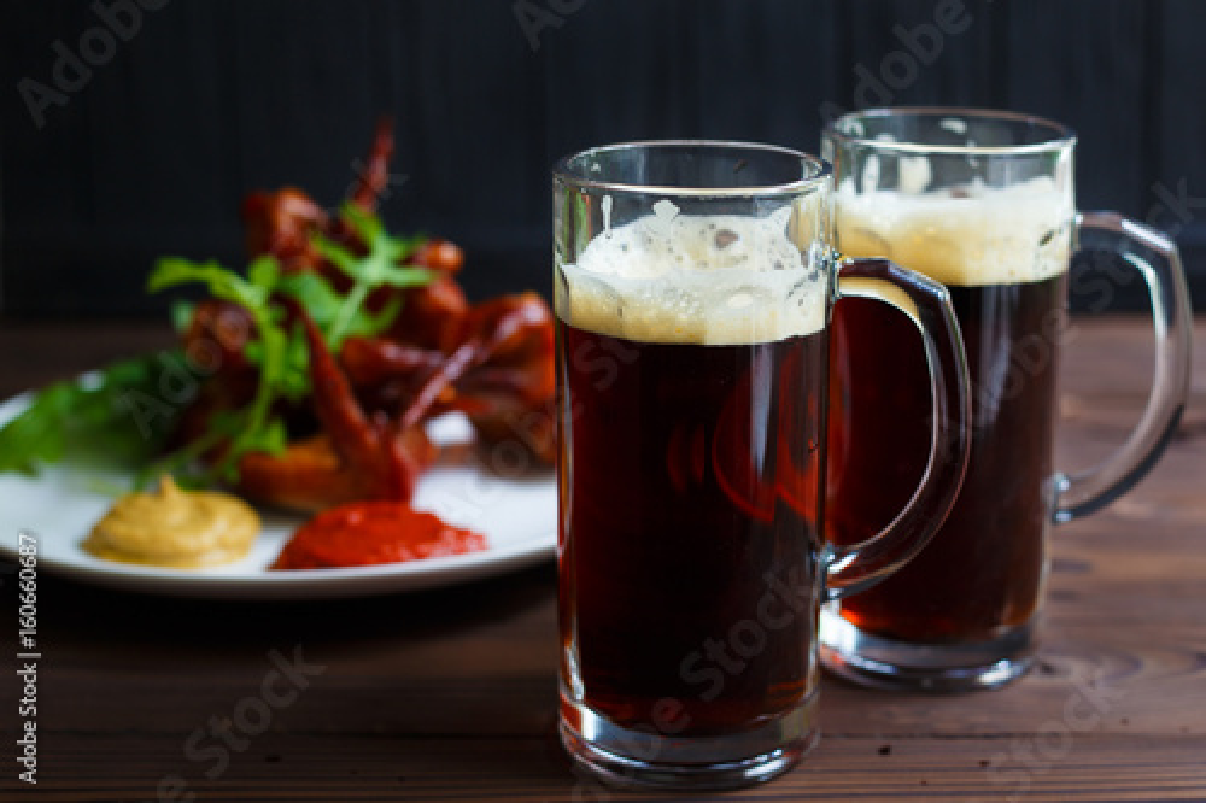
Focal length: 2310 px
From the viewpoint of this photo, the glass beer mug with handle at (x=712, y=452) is 65.1 centimeters away.
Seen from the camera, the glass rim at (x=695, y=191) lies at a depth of 63.0 centimeters.
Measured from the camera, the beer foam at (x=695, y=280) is 64.4 centimeters away.
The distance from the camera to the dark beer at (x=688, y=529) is 65.8 centimeters.
